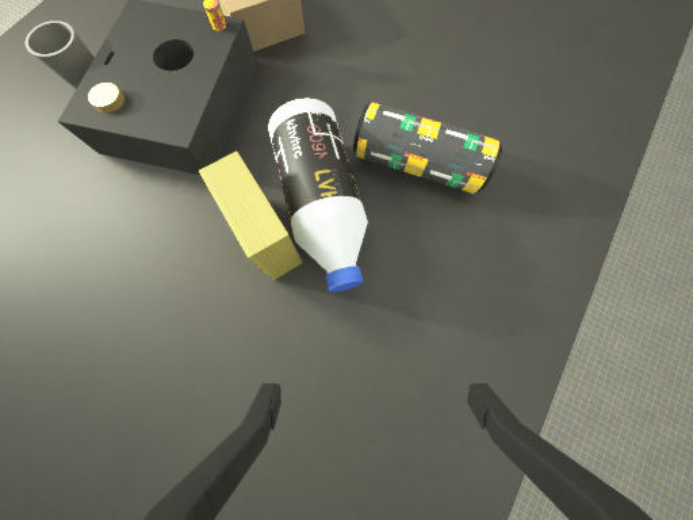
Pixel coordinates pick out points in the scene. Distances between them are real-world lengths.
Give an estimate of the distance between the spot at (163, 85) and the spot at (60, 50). 99 mm.
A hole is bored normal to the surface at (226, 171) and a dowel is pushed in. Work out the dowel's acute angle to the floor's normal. 0°.
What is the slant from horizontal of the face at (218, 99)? 89°.
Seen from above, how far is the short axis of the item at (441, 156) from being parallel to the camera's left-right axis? 72°.
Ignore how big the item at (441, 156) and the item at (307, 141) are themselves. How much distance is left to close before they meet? 11 mm.
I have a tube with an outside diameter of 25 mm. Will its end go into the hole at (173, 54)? Yep.
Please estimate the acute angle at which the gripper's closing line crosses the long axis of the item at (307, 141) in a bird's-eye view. 75°.
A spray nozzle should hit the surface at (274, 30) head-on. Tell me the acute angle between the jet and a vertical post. 90°.
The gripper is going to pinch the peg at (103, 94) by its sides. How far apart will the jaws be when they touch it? 27 mm.
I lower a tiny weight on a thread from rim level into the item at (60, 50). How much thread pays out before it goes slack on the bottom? 58 mm.
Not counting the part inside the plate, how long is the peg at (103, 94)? 8 mm.
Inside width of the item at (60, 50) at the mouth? 39 mm.
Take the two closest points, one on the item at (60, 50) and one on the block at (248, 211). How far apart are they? 208 mm.
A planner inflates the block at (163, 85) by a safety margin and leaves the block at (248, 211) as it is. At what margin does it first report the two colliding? 51 mm.
